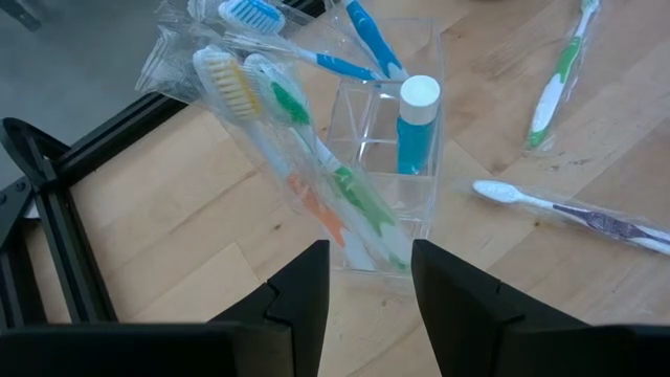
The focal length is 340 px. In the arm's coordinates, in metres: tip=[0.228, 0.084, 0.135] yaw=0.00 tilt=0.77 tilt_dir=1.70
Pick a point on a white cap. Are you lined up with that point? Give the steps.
White cap: pixel (420, 97)
Where the gripper would land if it went straight down: (378, 299)
Offset right in the picture ≈ 0.031 m
Offset up in the picture ≈ 0.100 m
Picture right, in the arm's axes = (cos(yaw), sin(yaw)) = (cos(0.00), sin(0.00)) = (1.000, 0.000)
Picture up, in the arm's axes = (-sin(yaw), cos(yaw)) = (0.000, 1.000)
Move = offset right × picture right + offset up × picture up = 0.031 × (1.000, 0.000) + 0.100 × (0.000, 1.000) = (0.031, 0.100) m
Goal = tip + move = (0.228, 0.084) + (0.031, 0.100) = (0.259, 0.184) m
Distance to move = √(0.031² + 0.100²) = 0.105 m
Lined up (within 0.02 m)? 0.105 ≥ 0.02, so no
